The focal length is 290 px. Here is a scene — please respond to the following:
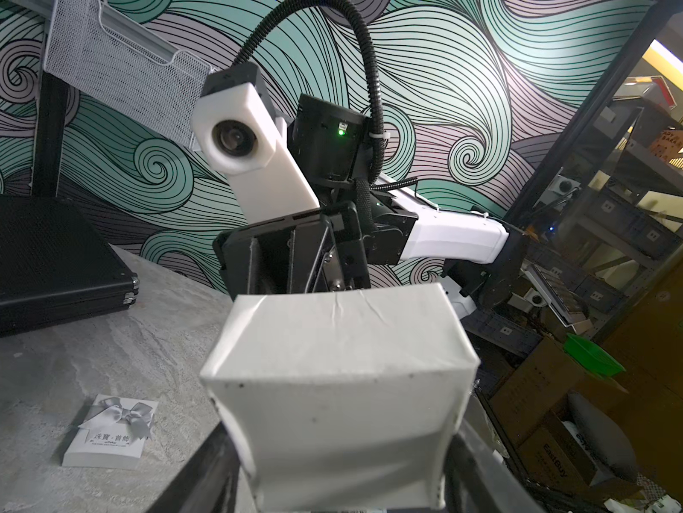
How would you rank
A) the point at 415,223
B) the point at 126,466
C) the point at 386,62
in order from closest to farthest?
the point at 415,223
the point at 126,466
the point at 386,62

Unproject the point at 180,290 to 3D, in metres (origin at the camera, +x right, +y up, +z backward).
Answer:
(-0.358, -0.072, -0.633)

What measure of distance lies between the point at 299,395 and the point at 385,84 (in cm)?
66.0

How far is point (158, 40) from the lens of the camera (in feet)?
1.728

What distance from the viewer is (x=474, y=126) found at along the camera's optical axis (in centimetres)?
64.5

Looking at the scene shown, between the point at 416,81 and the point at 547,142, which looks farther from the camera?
the point at 547,142

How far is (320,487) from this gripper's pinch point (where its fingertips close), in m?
0.022

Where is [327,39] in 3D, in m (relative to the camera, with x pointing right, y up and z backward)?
(-0.029, 0.407, -0.583)

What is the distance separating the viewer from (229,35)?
0.578 m

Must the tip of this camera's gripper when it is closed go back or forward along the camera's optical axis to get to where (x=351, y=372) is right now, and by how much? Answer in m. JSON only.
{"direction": "back", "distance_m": 0.017}

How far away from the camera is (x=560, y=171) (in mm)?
654

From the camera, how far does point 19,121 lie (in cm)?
56.2

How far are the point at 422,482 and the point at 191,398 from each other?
0.465 metres

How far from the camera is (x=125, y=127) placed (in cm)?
62.8

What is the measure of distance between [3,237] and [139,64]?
35.0 centimetres

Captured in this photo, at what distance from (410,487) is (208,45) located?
0.737 metres

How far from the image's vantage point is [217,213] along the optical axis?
70.2 cm

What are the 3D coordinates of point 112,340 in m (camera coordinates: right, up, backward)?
(-0.377, -0.129, -0.465)

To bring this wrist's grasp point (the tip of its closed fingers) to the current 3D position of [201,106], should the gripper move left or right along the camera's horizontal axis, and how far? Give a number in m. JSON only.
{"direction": "left", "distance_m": 0.067}

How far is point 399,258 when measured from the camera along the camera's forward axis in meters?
0.309

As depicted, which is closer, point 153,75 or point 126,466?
point 126,466

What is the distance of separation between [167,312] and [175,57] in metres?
0.447

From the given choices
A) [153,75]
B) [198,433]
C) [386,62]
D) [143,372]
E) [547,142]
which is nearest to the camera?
[198,433]

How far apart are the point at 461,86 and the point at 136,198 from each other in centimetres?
77.4

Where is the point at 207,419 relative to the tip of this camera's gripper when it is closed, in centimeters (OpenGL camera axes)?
(-20.6, -18.3, -34.3)

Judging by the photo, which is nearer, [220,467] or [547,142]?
[220,467]

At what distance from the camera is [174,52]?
0.526 m
